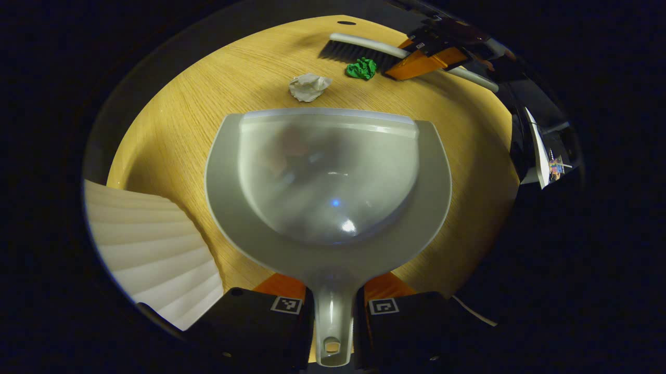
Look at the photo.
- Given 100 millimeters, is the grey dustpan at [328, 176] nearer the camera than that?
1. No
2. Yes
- 1.
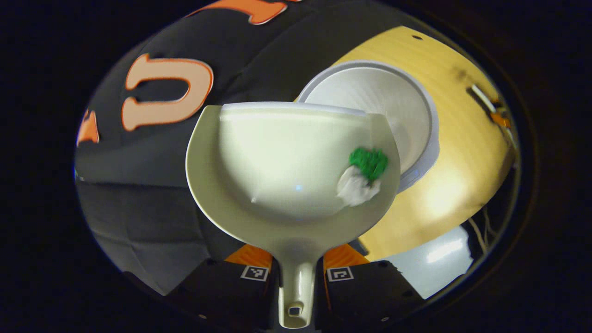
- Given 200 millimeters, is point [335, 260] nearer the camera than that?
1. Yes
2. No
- 1.
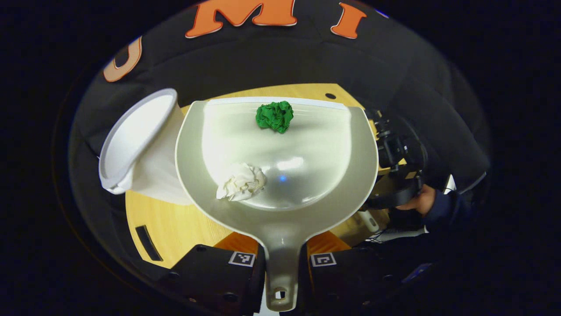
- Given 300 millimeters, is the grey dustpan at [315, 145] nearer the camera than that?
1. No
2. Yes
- 2.
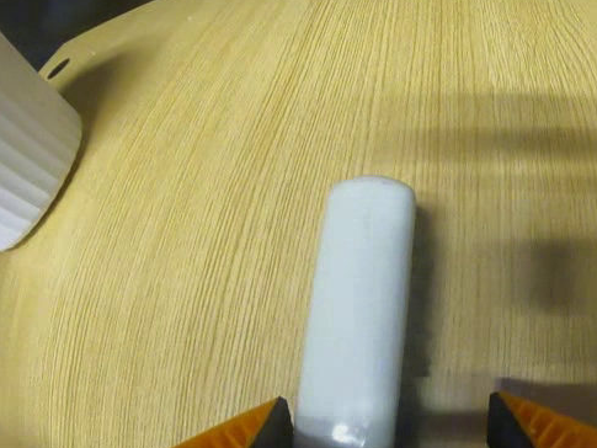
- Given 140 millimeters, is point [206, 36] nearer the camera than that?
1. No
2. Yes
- 1.
